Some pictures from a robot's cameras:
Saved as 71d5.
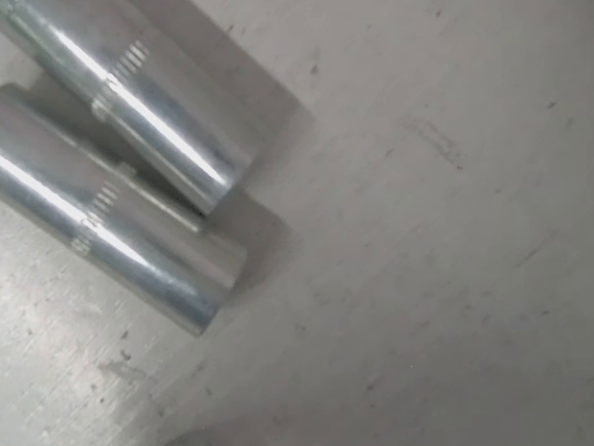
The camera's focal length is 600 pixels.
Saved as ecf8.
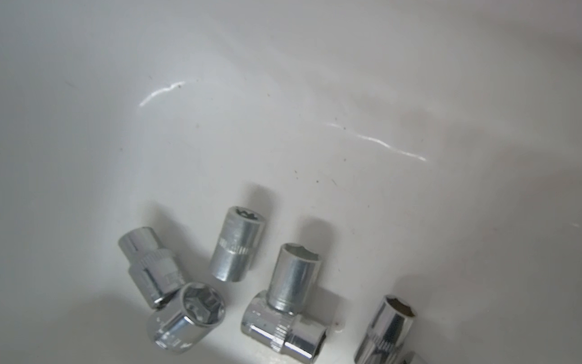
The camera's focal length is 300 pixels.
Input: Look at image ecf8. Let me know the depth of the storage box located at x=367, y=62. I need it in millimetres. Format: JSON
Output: {"result_mm": 106}
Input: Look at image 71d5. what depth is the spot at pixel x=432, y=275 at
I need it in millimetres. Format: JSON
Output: {"result_mm": 115}
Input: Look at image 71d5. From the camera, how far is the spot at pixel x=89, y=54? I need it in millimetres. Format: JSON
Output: {"result_mm": 88}
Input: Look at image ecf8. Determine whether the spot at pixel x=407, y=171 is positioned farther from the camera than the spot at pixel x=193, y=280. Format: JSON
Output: {"result": false}
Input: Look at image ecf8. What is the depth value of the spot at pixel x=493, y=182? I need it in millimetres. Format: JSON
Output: {"result_mm": 91}
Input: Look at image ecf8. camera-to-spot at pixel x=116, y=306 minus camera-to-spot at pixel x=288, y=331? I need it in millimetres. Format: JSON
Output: {"result_mm": 38}
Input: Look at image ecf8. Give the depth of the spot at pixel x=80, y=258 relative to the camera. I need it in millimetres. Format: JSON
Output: {"result_mm": 152}
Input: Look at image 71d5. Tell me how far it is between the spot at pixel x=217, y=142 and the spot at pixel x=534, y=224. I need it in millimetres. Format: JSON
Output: {"result_mm": 56}
